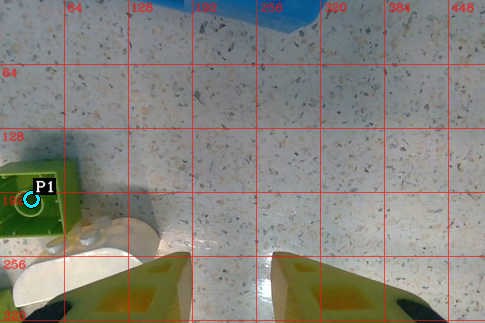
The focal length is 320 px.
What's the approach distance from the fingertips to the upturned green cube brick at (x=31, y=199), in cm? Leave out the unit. 5.4
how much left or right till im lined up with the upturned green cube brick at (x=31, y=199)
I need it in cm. left 9.4
